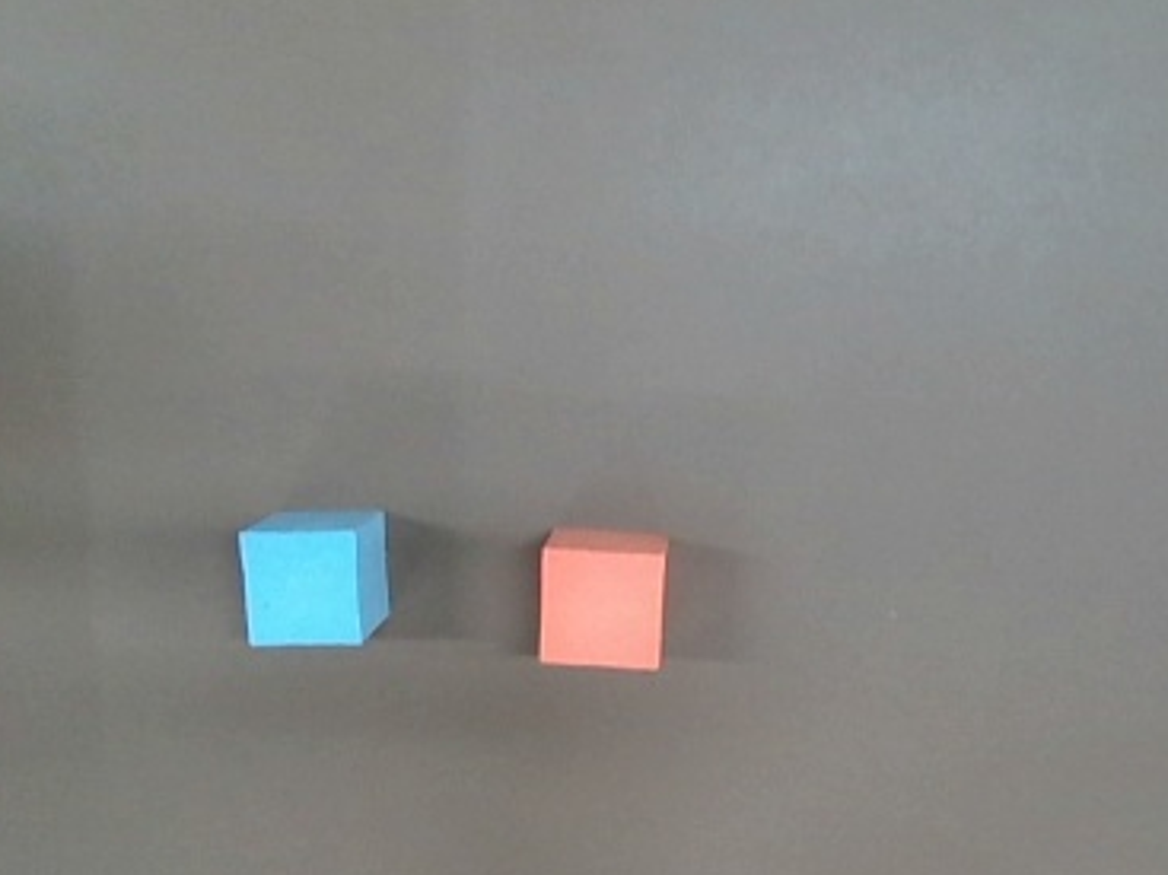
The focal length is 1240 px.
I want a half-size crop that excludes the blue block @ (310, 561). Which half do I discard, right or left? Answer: left
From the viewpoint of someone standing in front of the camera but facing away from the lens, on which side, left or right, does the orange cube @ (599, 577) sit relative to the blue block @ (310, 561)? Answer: right
